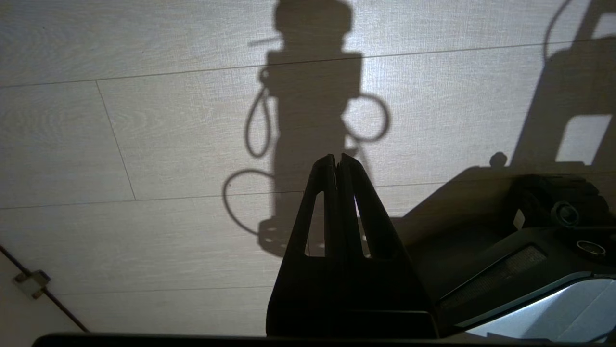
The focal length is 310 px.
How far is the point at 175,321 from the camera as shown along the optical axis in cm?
64.8

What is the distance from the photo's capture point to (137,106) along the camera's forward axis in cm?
46.2

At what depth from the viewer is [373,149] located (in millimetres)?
479

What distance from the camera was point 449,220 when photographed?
52.2cm

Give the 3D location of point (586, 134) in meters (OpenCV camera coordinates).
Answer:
(0.410, -0.060, 0.461)

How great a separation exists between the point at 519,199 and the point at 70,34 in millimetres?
670

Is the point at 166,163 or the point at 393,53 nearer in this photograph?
the point at 393,53

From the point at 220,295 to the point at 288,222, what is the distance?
219 millimetres

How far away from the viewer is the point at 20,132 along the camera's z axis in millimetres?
488

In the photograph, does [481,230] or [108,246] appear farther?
[108,246]

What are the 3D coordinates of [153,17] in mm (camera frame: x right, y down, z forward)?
(-206, -209, 414)

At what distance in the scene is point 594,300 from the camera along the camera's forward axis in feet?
0.884

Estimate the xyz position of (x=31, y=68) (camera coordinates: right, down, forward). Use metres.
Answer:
(-0.395, -0.152, 0.447)

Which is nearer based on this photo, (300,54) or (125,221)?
(300,54)

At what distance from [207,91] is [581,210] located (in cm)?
49.9

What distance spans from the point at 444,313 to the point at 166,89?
0.458 meters

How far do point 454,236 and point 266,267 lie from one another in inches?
12.89

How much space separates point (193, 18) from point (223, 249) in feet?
1.217

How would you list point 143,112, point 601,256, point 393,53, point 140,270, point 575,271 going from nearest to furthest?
point 575,271
point 601,256
point 393,53
point 143,112
point 140,270

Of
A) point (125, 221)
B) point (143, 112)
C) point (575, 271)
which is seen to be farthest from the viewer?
point (125, 221)

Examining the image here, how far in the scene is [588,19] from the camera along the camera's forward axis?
40.2 cm

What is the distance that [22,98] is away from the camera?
465mm

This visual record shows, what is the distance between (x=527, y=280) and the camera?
0.943ft
